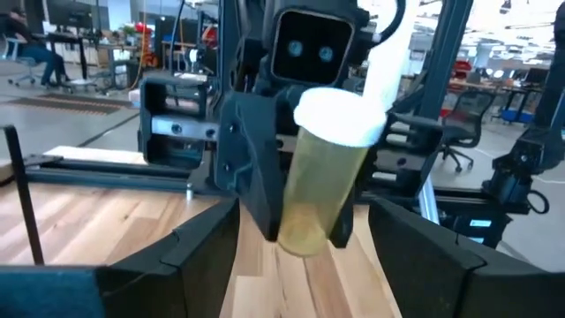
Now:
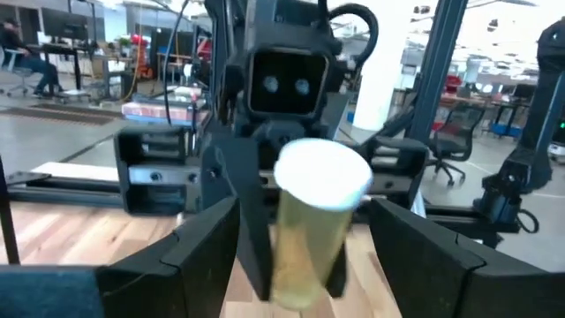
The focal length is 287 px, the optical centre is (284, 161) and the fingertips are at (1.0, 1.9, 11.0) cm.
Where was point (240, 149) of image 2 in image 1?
[260, 107]
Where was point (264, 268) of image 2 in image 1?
[275, 213]
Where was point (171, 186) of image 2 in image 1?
[190, 141]
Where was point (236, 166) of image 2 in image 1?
[254, 121]
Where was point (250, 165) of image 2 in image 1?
[268, 122]
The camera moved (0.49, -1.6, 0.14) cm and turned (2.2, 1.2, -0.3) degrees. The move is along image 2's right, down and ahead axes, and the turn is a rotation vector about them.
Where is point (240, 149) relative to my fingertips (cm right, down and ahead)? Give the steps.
In image 1: (260, 107)
Lens distortion: small
Without the rotation = (260, 107) rotated by (-2.2, -1.2, 0.3) degrees = (254, 118)
Parallax in y = 118 - 149 = -31 px
Pixels from centre = 118 - 161 = -43 px
Depth = (focal length * move down - pixels from centre * move ahead) / parallax = (287 * (-1.6) - (-43) * 0.14) / (-31) = (-459.2 - (-6.02)) / (-31) = -453.18 / (-31) = 14.6 cm
Right of the camera = (x - centre x) * depth / focal length = (240 - 284) * 14.6 / 287 = -2.2 cm
Down from the camera = (y - centre y) * depth / focal length = (149 - 161) * 14.6 / 287 = -0.6 cm
From the fingertips = (right, down, depth) - fingertips = (-2.2, -0.6, 14.6) - (1.0, 1.9, 11.0) = (-3.2, -2.5, 3.6) cm
Between the fingers? no
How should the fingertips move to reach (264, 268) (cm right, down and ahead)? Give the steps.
In image 1: (275, 213)
Lens distortion: small
Without the rotation = (275, 213) rotated by (-2.2, -1.2, 0.3) degrees = (269, 224)
Parallax in y = 224 - 268 = -44 px
Pixels from centre = 224 - 161 = 63 px
Depth = (focal length * move down - pixels from centre * move ahead) / parallax = (287 * (-1.6) - 63 * 0.14) / (-44) = (-459.2 - 8.82) / (-44) = -468.02 / (-44) = 10.6 cm
Right of the camera = (x - centre x) * depth / focal length = (264 - 284) * 10.6 / 287 = -0.7 cm
Down from the camera = (y - centre y) * depth / focal length = (268 - 161) * 10.6 / 287 = 4.0 cm
From the fingertips = (right, down, depth) - fingertips = (-0.7, 4.0, 10.6) - (1.0, 1.9, 11.0) = (-1.7, 2.1, -0.4) cm
Between the fingers? no
